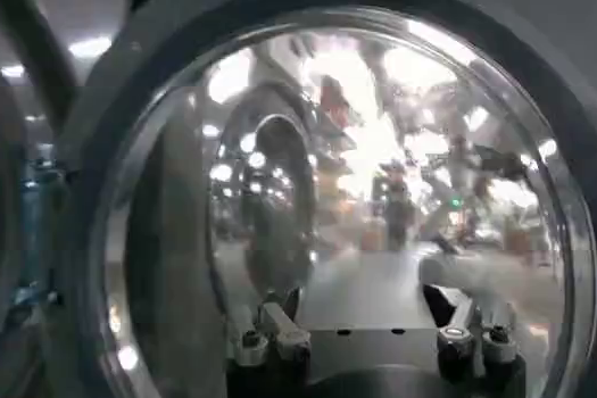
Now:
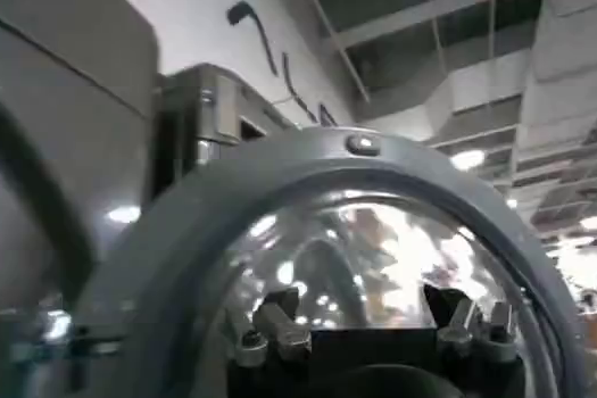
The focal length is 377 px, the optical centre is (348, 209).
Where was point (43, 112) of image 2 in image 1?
out of view
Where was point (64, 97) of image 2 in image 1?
out of view
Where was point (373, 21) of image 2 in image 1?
out of view
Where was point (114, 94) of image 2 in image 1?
out of view
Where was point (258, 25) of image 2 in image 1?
out of view
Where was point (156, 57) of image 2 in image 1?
out of view
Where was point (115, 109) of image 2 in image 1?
out of view
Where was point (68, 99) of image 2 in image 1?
out of view
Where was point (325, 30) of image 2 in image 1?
out of view
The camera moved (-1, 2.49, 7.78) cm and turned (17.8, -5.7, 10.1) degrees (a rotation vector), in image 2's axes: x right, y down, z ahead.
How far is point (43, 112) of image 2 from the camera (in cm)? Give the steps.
Same point in image 1: out of view, so can't triangulate
Estimated depth ≈ 32.4 cm
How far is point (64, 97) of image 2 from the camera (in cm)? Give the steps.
Same point in image 1: out of view, so can't triangulate
Estimated depth ≈ 34.6 cm
